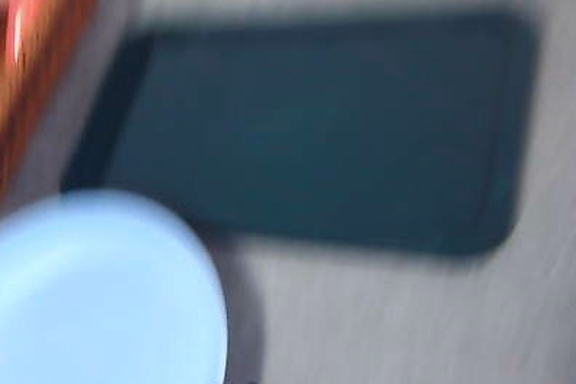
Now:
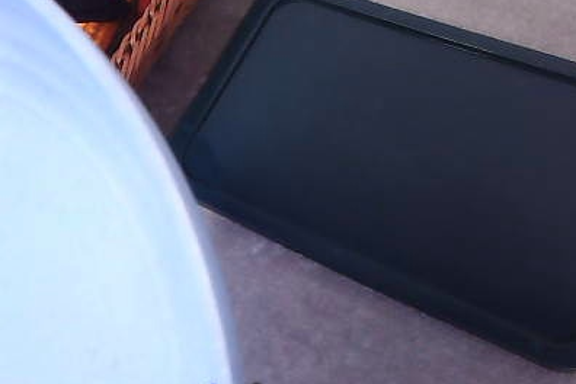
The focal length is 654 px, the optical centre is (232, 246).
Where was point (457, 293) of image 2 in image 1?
[357, 219]
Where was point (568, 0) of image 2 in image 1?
out of view
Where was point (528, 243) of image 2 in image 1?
[410, 156]
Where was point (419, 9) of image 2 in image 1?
out of view
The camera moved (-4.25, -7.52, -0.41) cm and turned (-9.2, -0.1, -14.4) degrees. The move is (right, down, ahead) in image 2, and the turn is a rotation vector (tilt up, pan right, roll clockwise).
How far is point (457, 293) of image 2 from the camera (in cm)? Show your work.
Same point in image 1: (357, 219)
Lens distortion: small
Corrected for the turn = (357, 219) rotated by (9.2, 0.1, 14.4) degrees = (376, 146)
Parallax in y = 146 - 293 = -147 px
Pixels from centre = 146 - 246 = -100 px
Depth = (focal length · move down - pixels from centre · move ahead) / parallax = (654 · (-7.52) - (-100) · (-0.41)) / (-147) = (-4918.08 - 41) / (-147) = -4959.08 / (-147) = 33.7 cm
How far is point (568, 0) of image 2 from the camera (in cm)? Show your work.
Same point in image 1: out of view, so can't triangulate
Depth ≈ 38.5 cm
